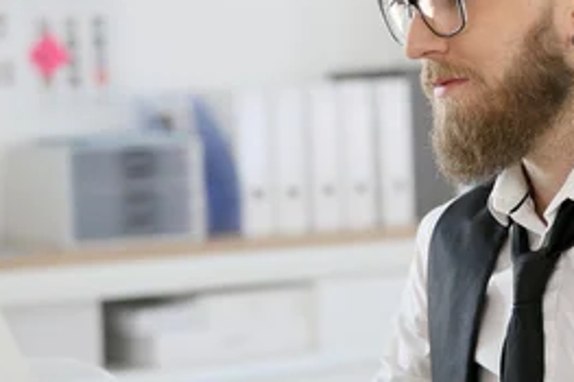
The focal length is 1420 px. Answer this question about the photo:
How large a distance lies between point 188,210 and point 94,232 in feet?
0.73

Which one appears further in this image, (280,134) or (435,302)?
(280,134)

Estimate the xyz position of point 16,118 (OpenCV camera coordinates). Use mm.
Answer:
(-646, -172, 3442)

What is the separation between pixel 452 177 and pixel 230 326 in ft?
5.56

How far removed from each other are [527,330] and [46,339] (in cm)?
185

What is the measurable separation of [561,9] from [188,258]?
1.80 m

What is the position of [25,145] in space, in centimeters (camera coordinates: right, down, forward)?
(-62, -11, 341)

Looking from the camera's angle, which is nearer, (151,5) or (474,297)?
(474,297)

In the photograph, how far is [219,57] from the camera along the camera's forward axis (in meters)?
3.58

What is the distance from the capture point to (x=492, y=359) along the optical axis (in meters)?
1.43

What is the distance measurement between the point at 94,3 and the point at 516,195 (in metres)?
2.19

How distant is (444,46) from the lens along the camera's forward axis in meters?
1.42

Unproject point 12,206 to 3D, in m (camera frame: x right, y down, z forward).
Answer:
(-0.64, 0.04, 3.37)

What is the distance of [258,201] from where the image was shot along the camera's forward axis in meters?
3.31

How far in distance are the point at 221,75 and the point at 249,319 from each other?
2.41 feet

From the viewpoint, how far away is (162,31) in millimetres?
3530

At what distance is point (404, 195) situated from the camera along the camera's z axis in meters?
3.36

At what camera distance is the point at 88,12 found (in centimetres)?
348

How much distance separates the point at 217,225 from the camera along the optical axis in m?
3.50

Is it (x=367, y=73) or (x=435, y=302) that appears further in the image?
(x=367, y=73)

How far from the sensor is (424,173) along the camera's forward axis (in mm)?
3414
